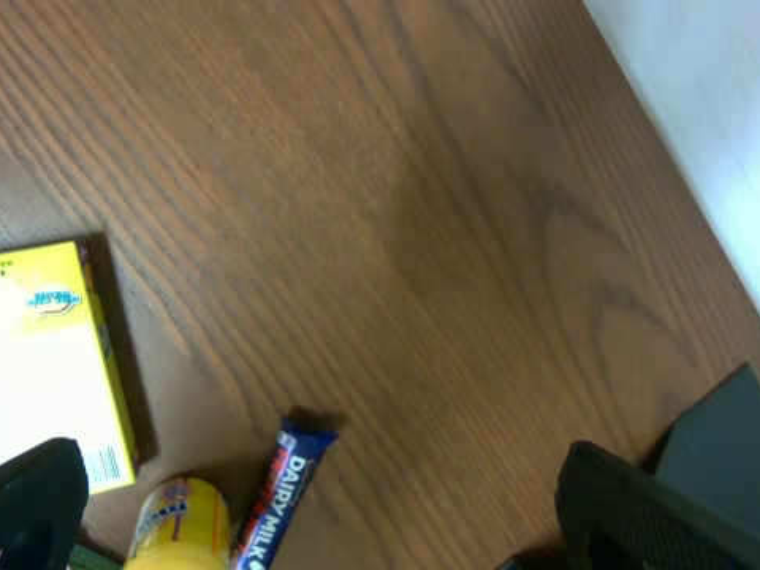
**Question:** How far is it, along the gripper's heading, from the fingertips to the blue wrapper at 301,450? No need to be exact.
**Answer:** 7 in.

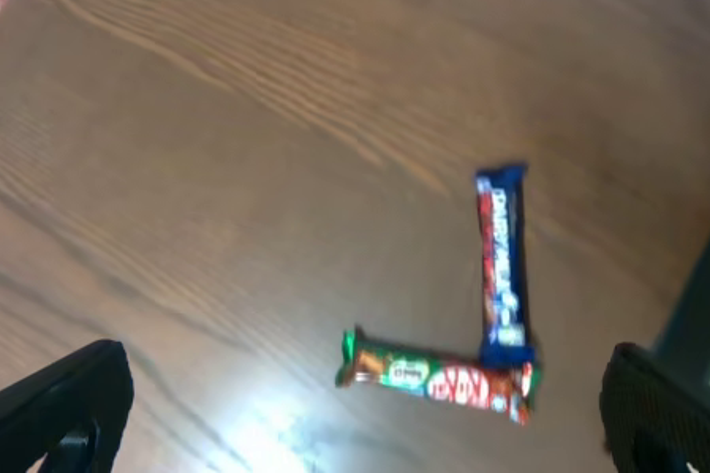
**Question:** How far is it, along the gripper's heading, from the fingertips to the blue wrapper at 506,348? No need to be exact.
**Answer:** 8 in.

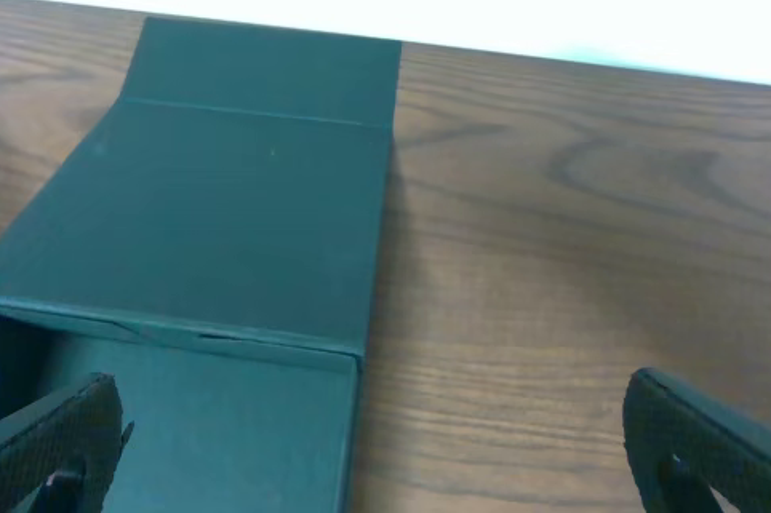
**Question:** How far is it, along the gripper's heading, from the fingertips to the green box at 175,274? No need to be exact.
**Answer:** 6 in.

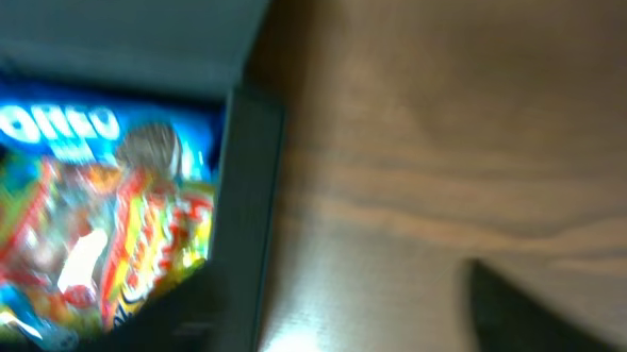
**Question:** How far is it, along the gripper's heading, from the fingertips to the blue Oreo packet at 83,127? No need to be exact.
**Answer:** 4 in.

